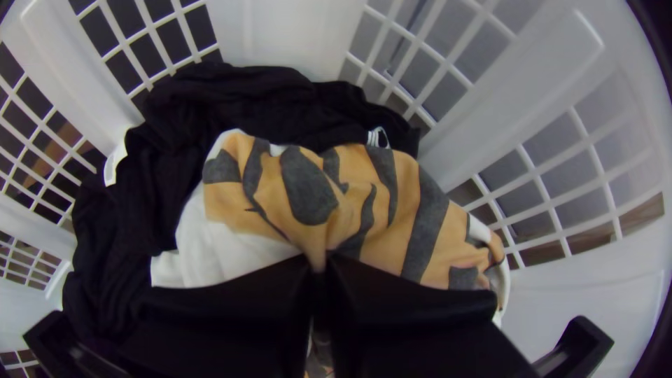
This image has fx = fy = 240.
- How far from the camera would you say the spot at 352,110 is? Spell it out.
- one hundred fifty-four millimetres
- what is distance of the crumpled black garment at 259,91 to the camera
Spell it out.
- one hundred forty-six millimetres
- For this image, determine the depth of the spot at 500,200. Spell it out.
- one hundred twenty-two millimetres
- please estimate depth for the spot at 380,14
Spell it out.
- one hundred eight millimetres
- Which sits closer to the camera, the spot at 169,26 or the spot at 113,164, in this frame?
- the spot at 169,26
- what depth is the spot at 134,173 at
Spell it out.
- one hundred thirty-five millimetres
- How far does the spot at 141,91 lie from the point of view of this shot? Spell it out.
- one hundred thirty-one millimetres
